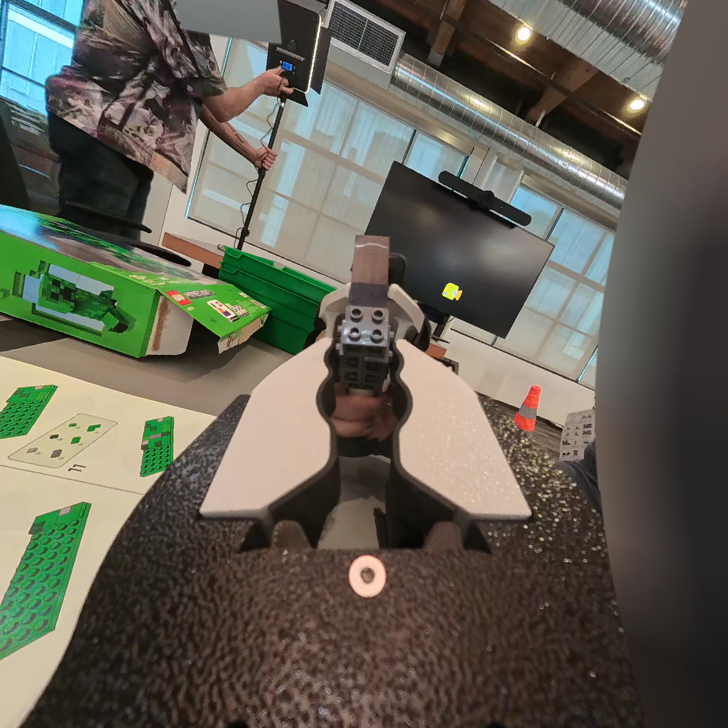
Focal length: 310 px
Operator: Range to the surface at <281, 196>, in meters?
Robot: 3.855 m
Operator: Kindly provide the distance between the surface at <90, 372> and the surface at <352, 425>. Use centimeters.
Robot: 23.1 cm
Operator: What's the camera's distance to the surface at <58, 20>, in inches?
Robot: 125.1 in
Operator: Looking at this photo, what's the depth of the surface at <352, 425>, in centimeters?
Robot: 23.1 cm
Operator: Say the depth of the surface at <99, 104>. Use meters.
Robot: 1.024 m
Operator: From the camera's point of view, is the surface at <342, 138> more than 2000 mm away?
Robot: Yep
